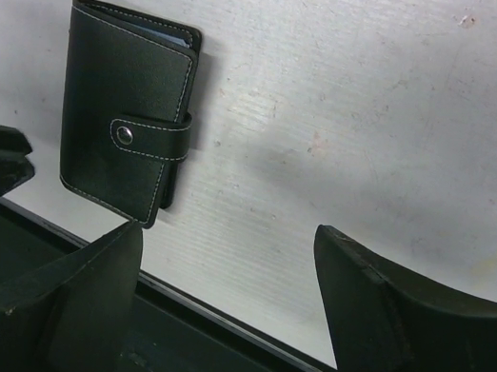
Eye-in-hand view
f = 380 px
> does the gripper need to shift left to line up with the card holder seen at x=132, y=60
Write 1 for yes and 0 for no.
1
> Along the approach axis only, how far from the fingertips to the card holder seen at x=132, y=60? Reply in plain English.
Projected onto the approach axis, the distance from the fingertips to the card holder seen at x=132, y=60 comes to 8.0 cm.
